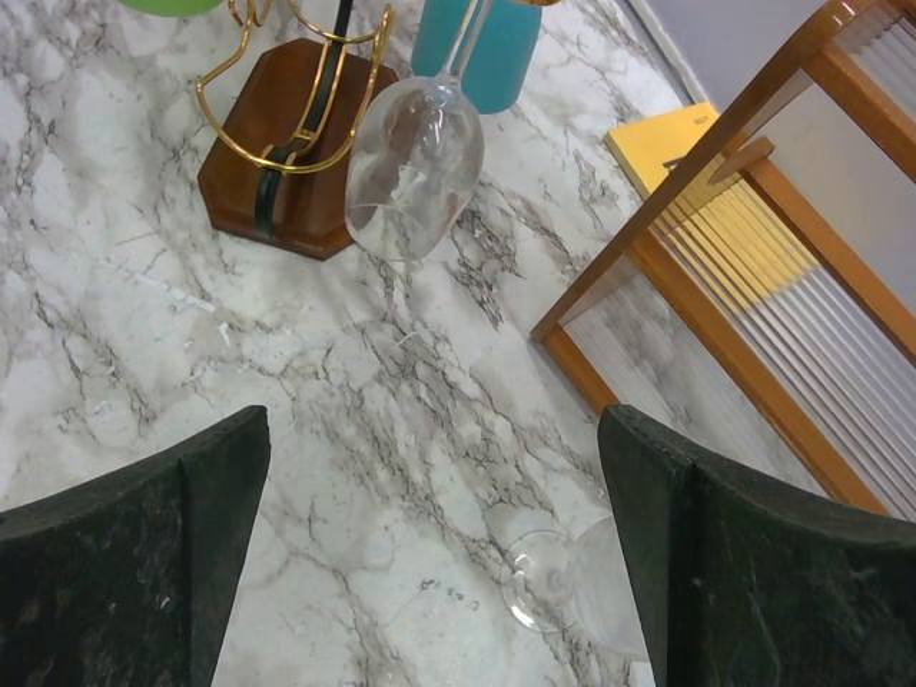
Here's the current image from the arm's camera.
Operator: distance gripper fingertips→the yellow book at column 726, row 235, in millimetres?
Robot: 336 mm
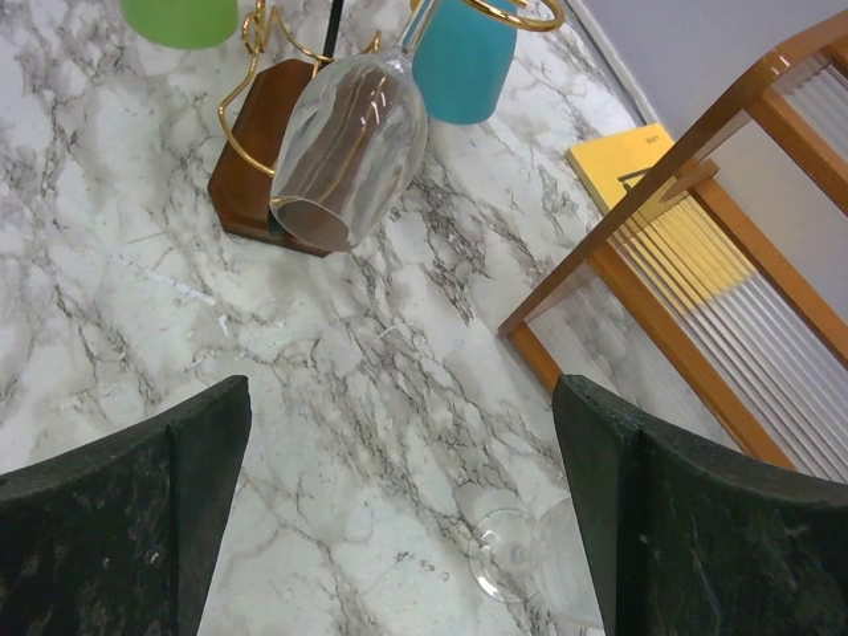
Operator: distance gripper fingertips→the stem at column 414, row 25, in millimetres?
Robot: 183 mm
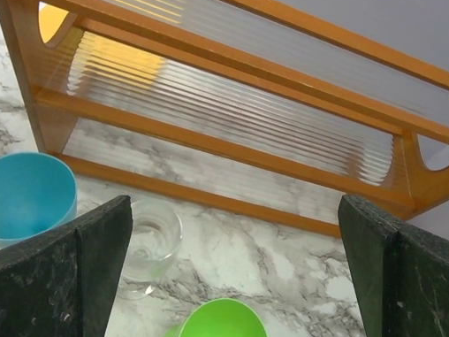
Operator: distance gripper fingertips→the teal bowl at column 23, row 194, in millimetres?
Robot: 297 mm
